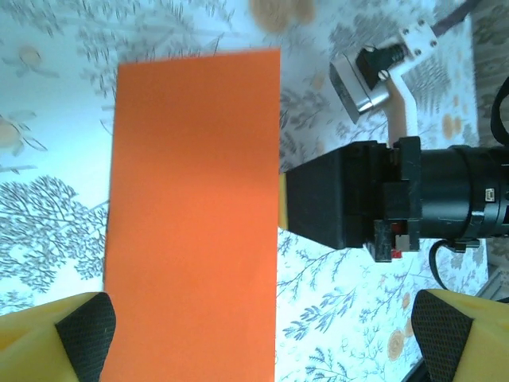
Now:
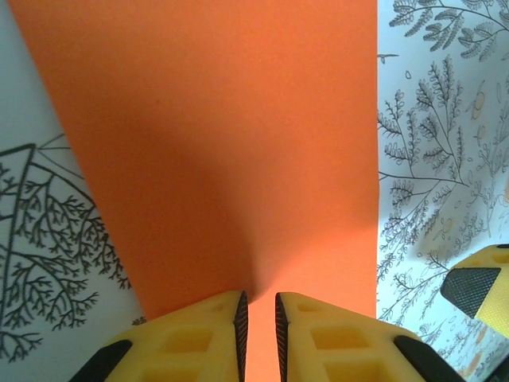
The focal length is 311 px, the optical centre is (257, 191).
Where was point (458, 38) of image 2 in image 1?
[289, 122]
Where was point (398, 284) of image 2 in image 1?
[302, 256]
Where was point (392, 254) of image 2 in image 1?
[289, 237]
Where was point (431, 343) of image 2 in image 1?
[351, 302]
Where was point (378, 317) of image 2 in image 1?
[293, 278]
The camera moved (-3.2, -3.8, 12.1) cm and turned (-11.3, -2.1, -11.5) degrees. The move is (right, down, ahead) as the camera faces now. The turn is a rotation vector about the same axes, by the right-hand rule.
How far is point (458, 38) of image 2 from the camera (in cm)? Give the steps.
Same point in image 1: (289, 122)
Lens distortion: small
Without the rotation = (289, 122) rotated by (11.3, 2.1, 11.5) degrees = (323, 63)
Parallax in x = 323 − 458 = -135 px
Pixels from centre = 323 − 257 = 66 px
Depth = (focal length × move right − pixels from centre × move ahead) ÷ parallax = (311 × (-3.2) − 66 × 12.1) ÷ (-135) = (-995.2 − 798.6) ÷ (-135) = -1793.8 ÷ (-135) = 13.3 cm
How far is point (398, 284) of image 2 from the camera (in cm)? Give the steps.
Same point in image 1: (302, 256)
Lens distortion: small
Without the rotation = (302, 256) rotated by (11.3, 2.1, 11.5) degrees = (305, 203)
Parallax in x = 305 − 398 = -93 px
Pixels from centre = 305 − 257 = 48 px
Depth = (focal length × move right − pixels from centre × move ahead) ÷ parallax = (311 × (-3.2) − 48 × 12.1) ÷ (-93) = (-995.2 − 580.8) ÷ (-93) = -1576 ÷ (-93) = 16.9 cm
